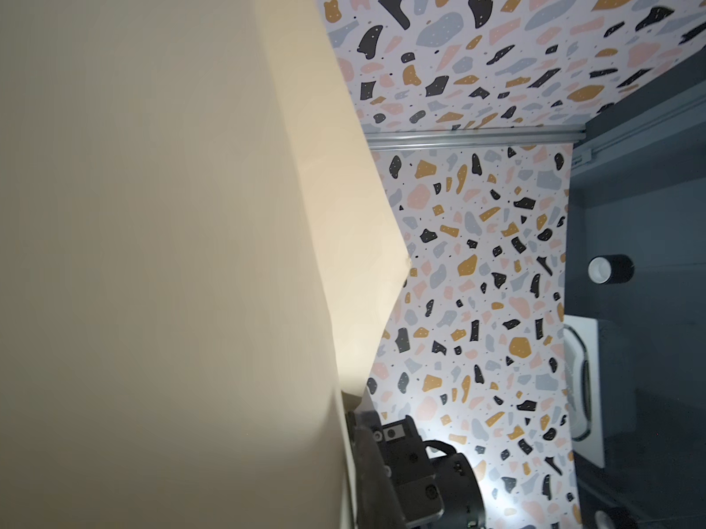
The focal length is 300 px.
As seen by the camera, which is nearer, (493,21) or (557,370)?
(493,21)

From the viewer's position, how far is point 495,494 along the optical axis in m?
0.749

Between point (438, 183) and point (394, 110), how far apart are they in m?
0.213

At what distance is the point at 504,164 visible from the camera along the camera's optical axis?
2.523 ft

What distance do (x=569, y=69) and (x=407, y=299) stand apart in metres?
0.510

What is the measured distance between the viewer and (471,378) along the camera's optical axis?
75.0cm

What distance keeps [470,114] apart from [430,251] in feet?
0.971

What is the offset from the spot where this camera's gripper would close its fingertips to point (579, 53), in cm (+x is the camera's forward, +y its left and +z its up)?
(40.3, -36.6, 37.3)

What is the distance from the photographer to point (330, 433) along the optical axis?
0.099 metres

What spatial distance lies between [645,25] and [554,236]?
1.416 ft

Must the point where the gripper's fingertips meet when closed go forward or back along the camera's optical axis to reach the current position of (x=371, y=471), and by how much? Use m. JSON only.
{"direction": "back", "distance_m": 0.024}

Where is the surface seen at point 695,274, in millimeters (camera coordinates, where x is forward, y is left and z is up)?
(1532, -1743, -49)

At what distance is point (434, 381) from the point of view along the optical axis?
0.739 meters

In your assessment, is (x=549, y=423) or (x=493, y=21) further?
(x=549, y=423)

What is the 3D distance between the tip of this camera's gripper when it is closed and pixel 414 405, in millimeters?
714

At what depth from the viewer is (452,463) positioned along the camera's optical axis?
0.797 ft

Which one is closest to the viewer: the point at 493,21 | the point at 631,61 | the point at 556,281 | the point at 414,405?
the point at 493,21

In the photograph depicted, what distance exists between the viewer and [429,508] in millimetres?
182

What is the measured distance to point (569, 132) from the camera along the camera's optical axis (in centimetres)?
75.9

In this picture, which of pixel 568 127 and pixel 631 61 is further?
pixel 568 127

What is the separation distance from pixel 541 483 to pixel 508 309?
0.438m

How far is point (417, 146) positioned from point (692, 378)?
197.4cm

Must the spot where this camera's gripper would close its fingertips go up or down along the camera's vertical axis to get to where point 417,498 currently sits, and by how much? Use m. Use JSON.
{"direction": "down", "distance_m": 0.085}

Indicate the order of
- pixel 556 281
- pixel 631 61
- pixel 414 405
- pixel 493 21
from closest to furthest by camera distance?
1. pixel 493 21
2. pixel 631 61
3. pixel 414 405
4. pixel 556 281

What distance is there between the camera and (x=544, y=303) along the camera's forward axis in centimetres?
77.5

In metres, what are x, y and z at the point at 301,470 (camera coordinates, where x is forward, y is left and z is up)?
(0.085, 0.015, -0.056)

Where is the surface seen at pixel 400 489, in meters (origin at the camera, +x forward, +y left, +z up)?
(0.183, -0.030, -0.133)
